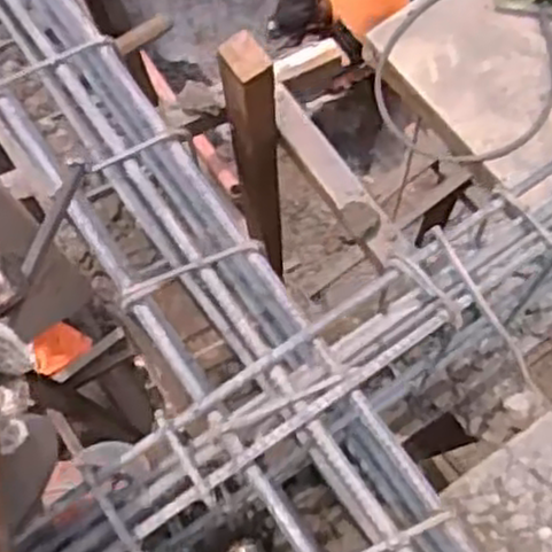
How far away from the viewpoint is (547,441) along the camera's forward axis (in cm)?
110.5

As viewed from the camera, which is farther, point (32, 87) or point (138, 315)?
point (32, 87)

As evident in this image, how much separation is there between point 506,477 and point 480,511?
0.060 meters

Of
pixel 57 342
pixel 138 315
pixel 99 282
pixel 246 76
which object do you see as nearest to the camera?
pixel 138 315

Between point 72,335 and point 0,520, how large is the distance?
1.951m

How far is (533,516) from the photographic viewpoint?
107.3 cm

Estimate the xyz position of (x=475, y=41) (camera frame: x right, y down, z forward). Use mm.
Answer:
(305, -359, 1275)

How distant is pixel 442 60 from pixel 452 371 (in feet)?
1.531

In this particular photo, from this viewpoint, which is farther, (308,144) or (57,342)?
(57,342)

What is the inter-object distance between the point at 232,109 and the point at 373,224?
268 mm

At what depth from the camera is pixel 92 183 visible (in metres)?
1.245

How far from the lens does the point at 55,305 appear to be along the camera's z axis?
1.249 meters

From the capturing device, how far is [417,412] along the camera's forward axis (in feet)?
3.815

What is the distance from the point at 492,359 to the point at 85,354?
1448mm

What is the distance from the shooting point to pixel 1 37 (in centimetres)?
135.6

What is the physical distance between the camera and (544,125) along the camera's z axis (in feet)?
3.946

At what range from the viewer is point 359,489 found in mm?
783

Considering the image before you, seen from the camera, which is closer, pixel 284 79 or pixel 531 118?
pixel 531 118

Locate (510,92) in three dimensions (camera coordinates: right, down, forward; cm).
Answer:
(35.0, -27.5, 124.5)

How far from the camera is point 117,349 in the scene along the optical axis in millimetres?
2404

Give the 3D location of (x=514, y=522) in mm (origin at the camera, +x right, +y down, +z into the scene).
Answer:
(302, 312, 1070)

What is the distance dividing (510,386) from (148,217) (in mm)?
565

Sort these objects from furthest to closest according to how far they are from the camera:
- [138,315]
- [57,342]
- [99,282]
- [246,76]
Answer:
[57,342], [99,282], [246,76], [138,315]
